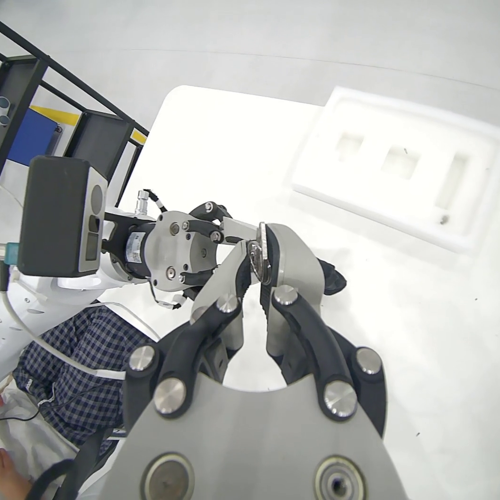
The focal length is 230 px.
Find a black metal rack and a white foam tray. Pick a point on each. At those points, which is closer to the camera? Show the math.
Black metal rack: pixel (101, 136), depth ~ 97.8 cm
White foam tray: pixel (421, 171), depth ~ 36.1 cm
Comparison: 36.1 < 97.8
Answer: white foam tray
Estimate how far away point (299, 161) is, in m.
0.45
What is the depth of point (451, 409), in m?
0.32
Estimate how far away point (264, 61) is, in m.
1.25
